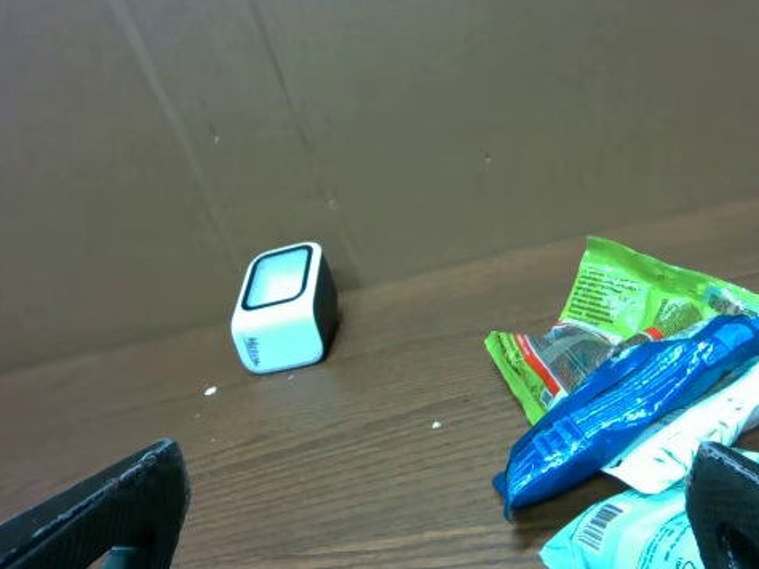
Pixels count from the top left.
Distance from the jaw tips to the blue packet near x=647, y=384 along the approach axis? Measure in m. Along where the gripper points, the separation between its tips and the blue packet near x=647, y=384 is 0.166 metres.
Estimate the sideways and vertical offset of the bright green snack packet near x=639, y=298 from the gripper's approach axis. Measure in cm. Aligning the claw with the bright green snack packet near x=639, y=298 in the gripper's own frame takes 15.1 centimetres right and 10.2 centimetres down.
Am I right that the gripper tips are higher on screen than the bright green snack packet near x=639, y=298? No.
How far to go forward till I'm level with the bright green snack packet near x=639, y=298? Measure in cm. The approach depth from the fingertips to the bright green snack packet near x=639, y=298 is about 27.4 centimetres.
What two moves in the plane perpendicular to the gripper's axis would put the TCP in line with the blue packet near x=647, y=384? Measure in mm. Aligning the claw with the blue packet near x=647, y=384 in the end effector's frame takes 117 millimetres right and 101 millimetres down.
